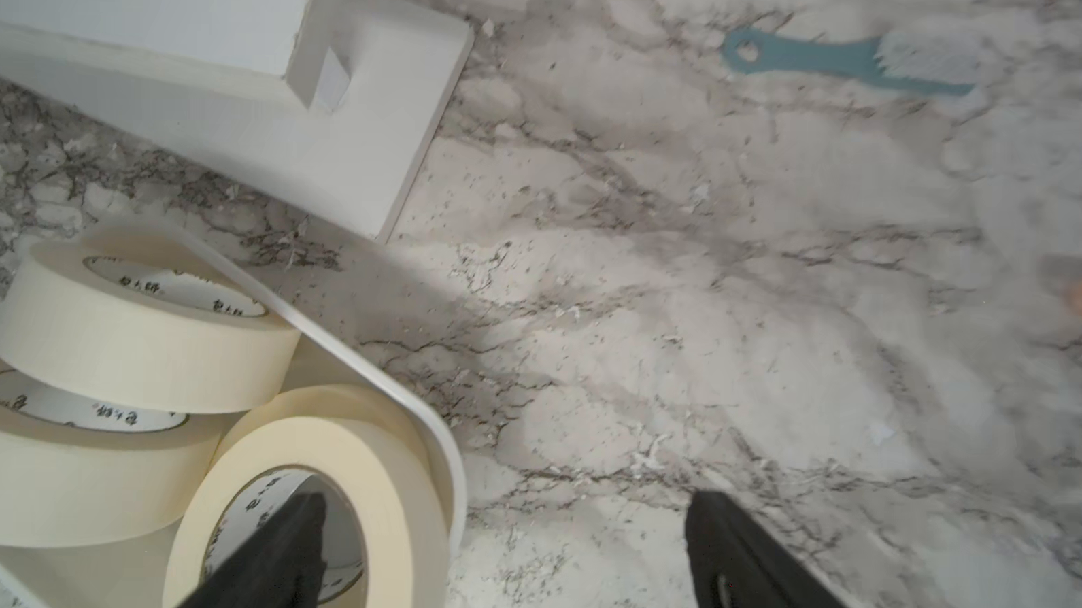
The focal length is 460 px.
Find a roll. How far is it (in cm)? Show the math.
Location: (131, 333)
Endpoints: (127, 406), (163, 267)
Size in the image = sqrt((163 - 127)**2 + (406 - 267)**2) = 144 px
Physical size ~ 5.6 cm
Distance from the camera = focal length * physical size / size in the image = 460 * 5.6 / 144 = 17.9 cm
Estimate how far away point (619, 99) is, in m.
0.306
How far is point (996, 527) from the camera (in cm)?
25.5
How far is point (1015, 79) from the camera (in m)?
0.302
